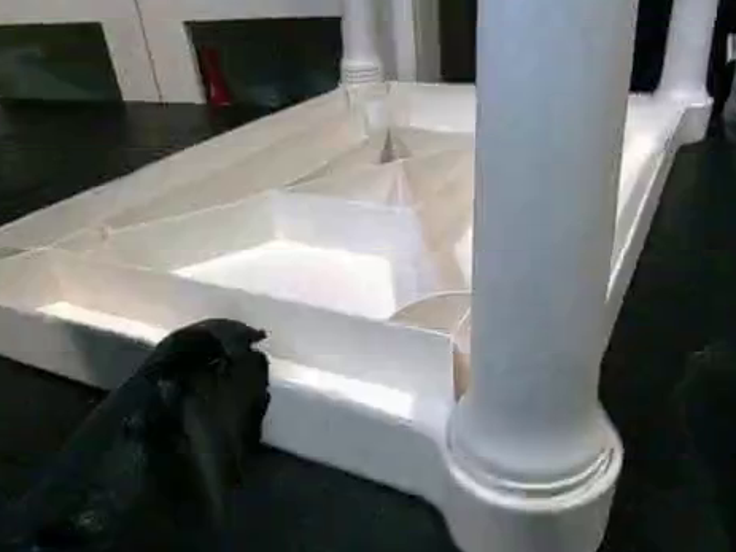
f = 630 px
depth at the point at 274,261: 41 cm
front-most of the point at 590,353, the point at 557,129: the point at 557,129
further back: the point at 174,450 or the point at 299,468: the point at 299,468
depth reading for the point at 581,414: 17 cm
